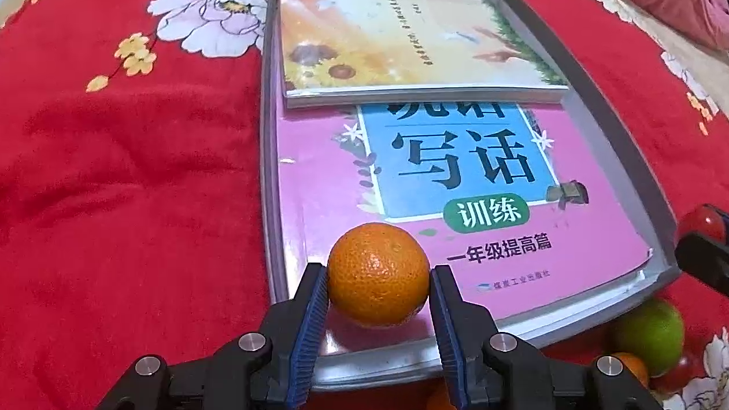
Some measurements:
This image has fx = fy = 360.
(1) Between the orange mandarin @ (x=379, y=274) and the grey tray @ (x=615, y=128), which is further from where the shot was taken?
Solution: The grey tray
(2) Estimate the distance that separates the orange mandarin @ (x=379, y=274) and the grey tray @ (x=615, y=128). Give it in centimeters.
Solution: Roughly 20.6 centimetres
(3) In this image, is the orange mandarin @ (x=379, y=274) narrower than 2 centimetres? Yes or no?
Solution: No
